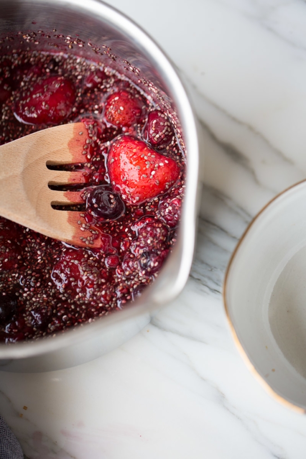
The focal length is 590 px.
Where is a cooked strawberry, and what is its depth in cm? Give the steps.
Pixel: (139, 170)
Edges: (108, 154), (170, 186)
Size in the image = √((170 − 108)² + (186 − 154)²) = 70 px
True size ≈ 3.0 cm
Depth = focal length × true size ÷ size in the image = 590 × 3.0 ÷ 70 = 25.3 cm
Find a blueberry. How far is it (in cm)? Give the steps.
Pixel: (105, 203)
Edges: (89, 192), (122, 214)
Size in the image = √((122 − 89)² + (214 − 192)²) = 40 px
True size ≈ 1.7 cm
Depth = focal length × true size ÷ size in the image = 590 × 1.7 ÷ 40 = 25.1 cm
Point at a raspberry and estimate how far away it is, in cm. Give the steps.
Pixel: (158, 130)
Edges: (155, 110), (160, 148)
Size in the image = √((160 − 155)² + (148 − 110)²) = 38 px
True size ≈ 1.7 cm
Depth = focal length × true size ÷ size in the image = 590 × 1.7 ÷ 38 = 26.4 cm
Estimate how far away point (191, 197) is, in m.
0.21
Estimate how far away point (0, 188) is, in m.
0.24
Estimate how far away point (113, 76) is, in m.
0.27
